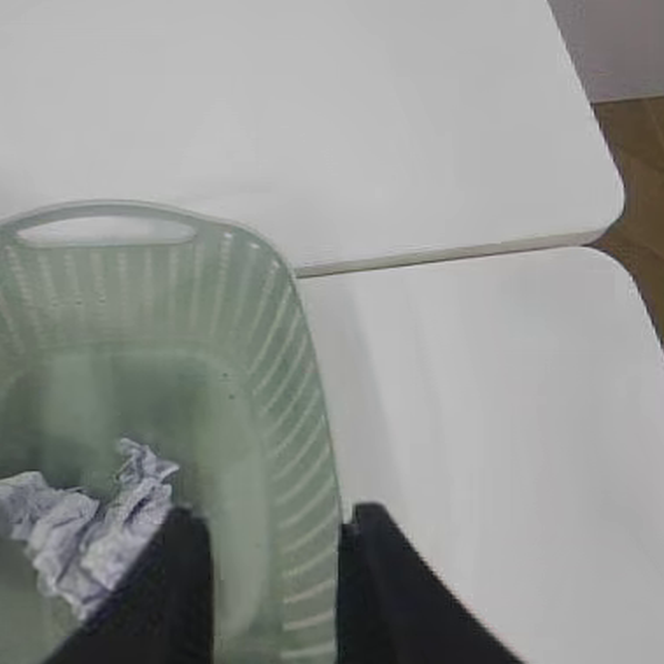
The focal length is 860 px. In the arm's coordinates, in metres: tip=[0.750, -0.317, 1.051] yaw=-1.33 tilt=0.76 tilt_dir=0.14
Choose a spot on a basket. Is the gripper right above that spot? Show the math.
Basket: at (95, 235)
Spot straight below the gripper: (202, 610)
Offset right in the picture ≈ -0.048 m
Offset up in the picture ≈ 0.143 m
Picture right, in the arm's axes = (cos(yaw), sin(yaw)) = (cos(-1.33), sin(-1.33)) = (0.238, -0.971)
Picture up, in the arm's axes = (-sin(yaw), cos(yaw)) = (0.971, 0.238)
Move = offset right × picture right + offset up × picture up = -0.048 × (0.238, -0.971) + 0.143 × (0.971, 0.238) = (0.127, 0.081) m
Goal = tip + move = (0.750, -0.317) + (0.127, 0.081) = (0.877, -0.236) m
Length of the move = √(0.127² + 0.081²) = 0.151 m
Lined up (within 0.02 m)? 0.151 ≥ 0.02, so no
